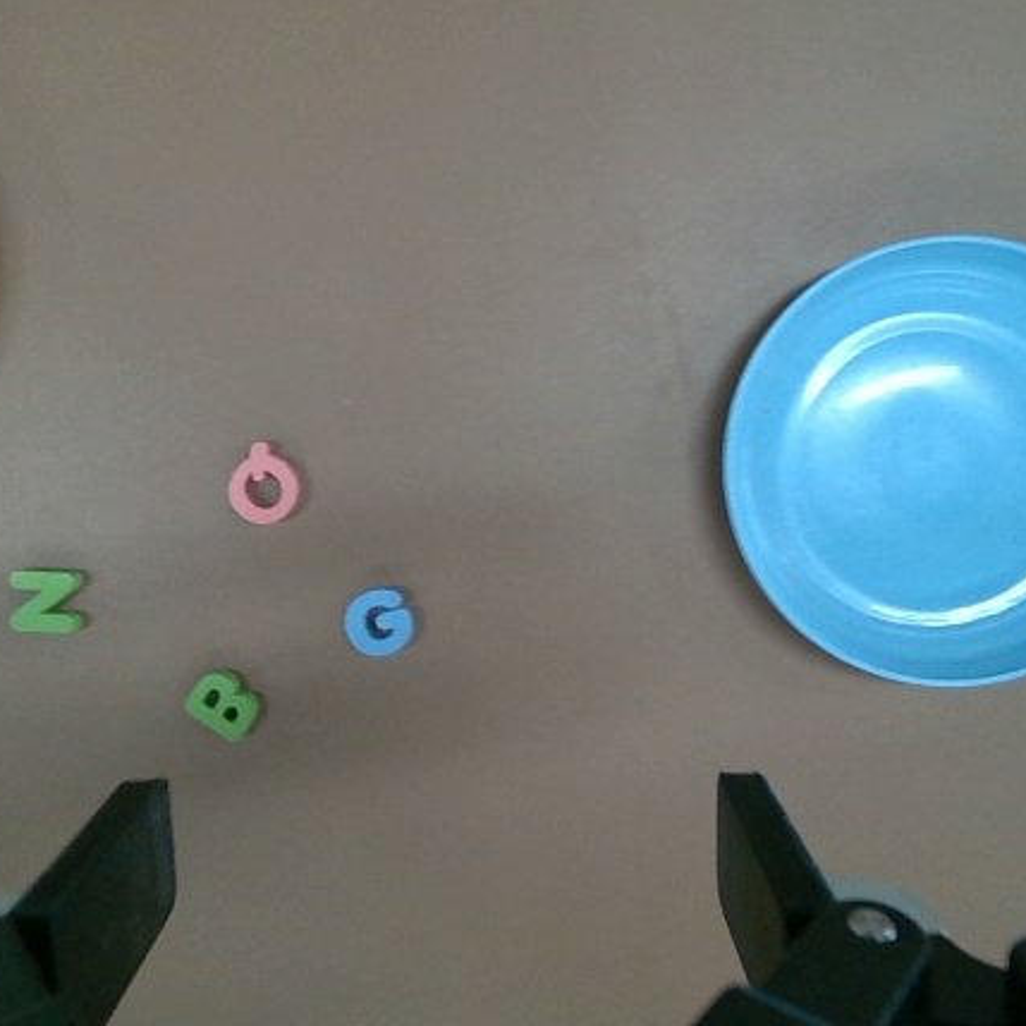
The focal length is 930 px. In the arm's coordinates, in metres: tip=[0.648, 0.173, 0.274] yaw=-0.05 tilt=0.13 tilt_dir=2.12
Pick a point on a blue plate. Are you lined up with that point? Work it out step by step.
Blue plate: at (960, 450)
Going straight down, the gripper lands at: (519, 574)
Offset right in the picture ≈ 0.202 m
Offset up in the picture ≈ 0.055 m
Picture right, in the arm's axes = (cos(yaw), sin(yaw)) = (cos(-0.05), sin(-0.05)) = (0.999, -0.050)
Picture up, in the arm's axes = (-sin(yaw), cos(yaw)) = (0.050, 0.999)
Move = offset right * picture right + offset up * picture up = 0.202 * (0.999, -0.050) + 0.055 * (0.050, 0.999) = (0.205, 0.045) m
New position = tip + move = (0.648, 0.173) + (0.205, 0.045) = (0.853, 0.218) m
Length of the move = sqrt(0.205^2 + 0.045^2) = 0.210 m
Lined up (within 0.02 m)? 0.210 >= 0.02, so no
